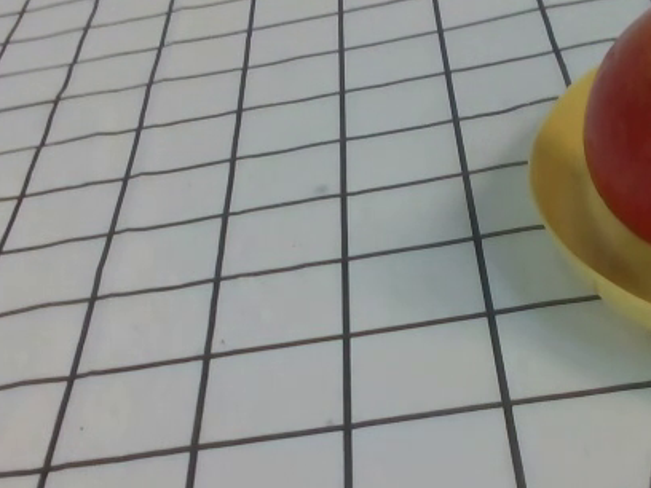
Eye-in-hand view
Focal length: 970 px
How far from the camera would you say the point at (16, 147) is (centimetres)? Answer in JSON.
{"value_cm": 46.7}
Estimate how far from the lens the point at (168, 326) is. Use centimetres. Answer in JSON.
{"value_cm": 34.5}
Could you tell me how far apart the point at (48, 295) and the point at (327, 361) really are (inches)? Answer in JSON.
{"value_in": 4.9}
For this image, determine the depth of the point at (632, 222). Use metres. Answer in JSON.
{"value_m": 0.295}
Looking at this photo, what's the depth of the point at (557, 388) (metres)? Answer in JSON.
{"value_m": 0.284}
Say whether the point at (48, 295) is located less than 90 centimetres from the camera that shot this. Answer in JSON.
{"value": true}
